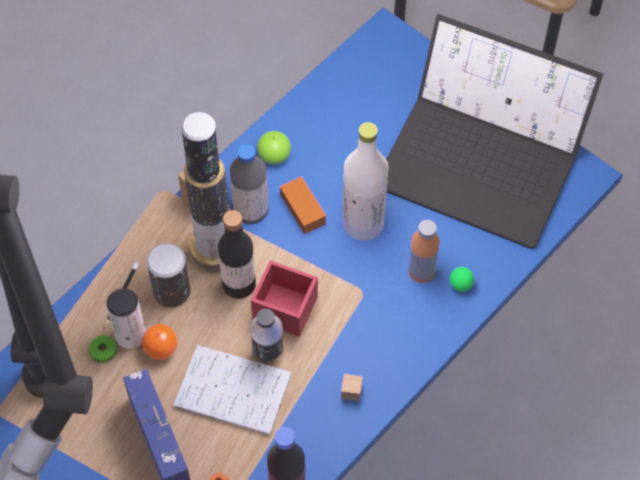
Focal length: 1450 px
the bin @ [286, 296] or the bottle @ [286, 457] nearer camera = bottle
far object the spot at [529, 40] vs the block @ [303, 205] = spot at [529, 40]
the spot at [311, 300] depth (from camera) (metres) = 2.51
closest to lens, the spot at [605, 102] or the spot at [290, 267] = spot at [290, 267]
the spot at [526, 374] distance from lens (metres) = 3.24
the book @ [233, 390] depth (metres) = 2.46
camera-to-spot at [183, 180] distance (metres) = 2.57
